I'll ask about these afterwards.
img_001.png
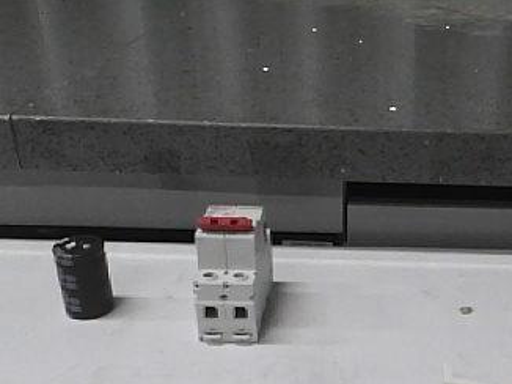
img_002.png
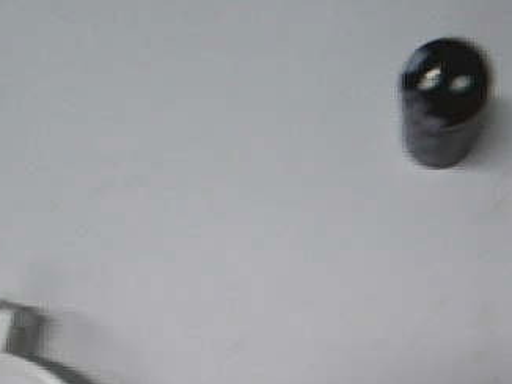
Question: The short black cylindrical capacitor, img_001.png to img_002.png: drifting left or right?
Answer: Right

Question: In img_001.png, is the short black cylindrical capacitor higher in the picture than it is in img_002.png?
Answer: No

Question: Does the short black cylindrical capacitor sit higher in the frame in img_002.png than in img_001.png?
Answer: Yes

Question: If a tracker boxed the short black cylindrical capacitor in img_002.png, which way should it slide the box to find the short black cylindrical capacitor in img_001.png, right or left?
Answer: Left

